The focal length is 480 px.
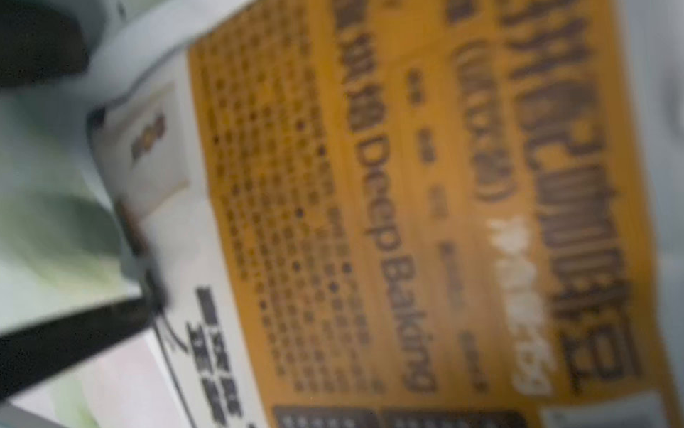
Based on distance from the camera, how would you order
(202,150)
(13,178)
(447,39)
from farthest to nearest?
(13,178) > (202,150) > (447,39)

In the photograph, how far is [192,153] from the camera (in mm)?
81

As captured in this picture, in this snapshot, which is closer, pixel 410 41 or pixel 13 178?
pixel 410 41

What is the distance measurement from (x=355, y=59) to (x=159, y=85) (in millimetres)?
41

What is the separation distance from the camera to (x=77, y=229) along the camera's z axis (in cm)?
11.7

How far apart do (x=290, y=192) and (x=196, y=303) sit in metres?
0.030

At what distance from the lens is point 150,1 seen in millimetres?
87

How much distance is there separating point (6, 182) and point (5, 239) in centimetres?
1.7

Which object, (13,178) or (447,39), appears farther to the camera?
(13,178)

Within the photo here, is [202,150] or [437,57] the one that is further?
[202,150]

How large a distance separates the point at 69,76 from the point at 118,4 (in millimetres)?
16

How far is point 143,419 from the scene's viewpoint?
0.129 m

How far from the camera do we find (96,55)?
0.319ft

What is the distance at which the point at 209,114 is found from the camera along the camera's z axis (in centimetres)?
7.8

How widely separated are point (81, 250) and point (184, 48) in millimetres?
61

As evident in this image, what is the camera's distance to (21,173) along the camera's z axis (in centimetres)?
12.0

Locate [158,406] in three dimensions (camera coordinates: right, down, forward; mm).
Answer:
(-47, 46, 125)

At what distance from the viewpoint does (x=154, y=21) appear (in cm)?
8.8

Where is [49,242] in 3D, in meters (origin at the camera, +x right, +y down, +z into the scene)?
(-0.071, 0.007, 0.123)

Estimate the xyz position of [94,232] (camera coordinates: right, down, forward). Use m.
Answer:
(-0.056, 0.004, 0.115)

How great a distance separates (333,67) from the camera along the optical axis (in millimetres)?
63

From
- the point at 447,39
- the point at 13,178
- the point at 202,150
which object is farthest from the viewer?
the point at 13,178

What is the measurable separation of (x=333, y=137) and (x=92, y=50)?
0.199ft
